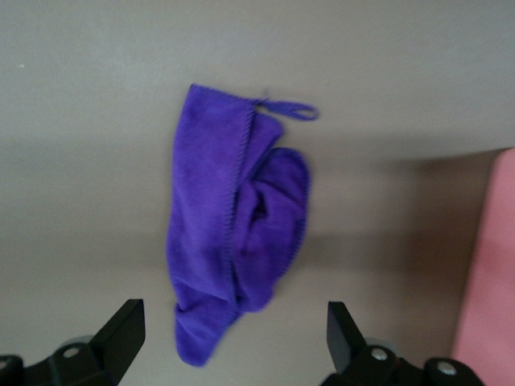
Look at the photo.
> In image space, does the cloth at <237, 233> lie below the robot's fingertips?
no
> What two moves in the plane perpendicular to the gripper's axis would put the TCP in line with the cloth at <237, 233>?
left by 0.5 centimetres, up by 2.2 centimetres
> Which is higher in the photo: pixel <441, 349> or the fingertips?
the fingertips
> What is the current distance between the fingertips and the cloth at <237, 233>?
7.7 centimetres
